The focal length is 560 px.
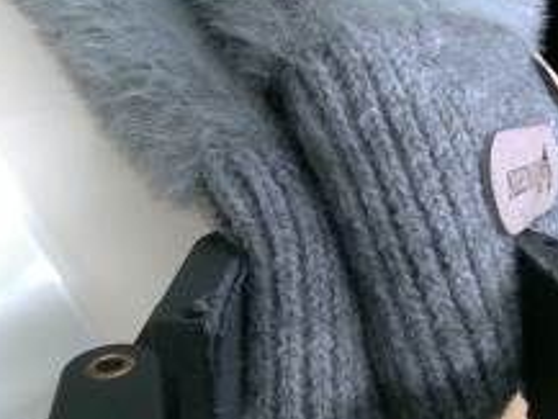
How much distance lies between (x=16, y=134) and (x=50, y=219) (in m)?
0.039

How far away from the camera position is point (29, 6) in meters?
0.095

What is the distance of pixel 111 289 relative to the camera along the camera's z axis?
0.233 metres

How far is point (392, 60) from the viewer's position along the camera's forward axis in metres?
0.087

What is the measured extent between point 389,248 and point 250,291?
0.022 metres

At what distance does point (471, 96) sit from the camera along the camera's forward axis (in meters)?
0.091

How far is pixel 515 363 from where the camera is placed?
3.29 inches

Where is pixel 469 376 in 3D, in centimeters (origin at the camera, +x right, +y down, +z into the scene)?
(2.9, 2.5, 8.0)

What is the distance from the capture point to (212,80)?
0.094m

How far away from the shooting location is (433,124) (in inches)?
3.35

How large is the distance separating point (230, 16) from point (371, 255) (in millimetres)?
45

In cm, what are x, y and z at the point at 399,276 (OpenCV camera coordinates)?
(1.8, 1.0, 8.2)

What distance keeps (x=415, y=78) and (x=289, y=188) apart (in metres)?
0.026

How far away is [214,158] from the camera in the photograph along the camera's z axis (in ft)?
0.298

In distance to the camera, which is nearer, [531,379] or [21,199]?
[531,379]

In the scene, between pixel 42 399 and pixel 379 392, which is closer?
pixel 379 392

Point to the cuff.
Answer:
(387, 350)

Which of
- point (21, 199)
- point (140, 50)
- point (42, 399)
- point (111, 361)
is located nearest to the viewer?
point (111, 361)
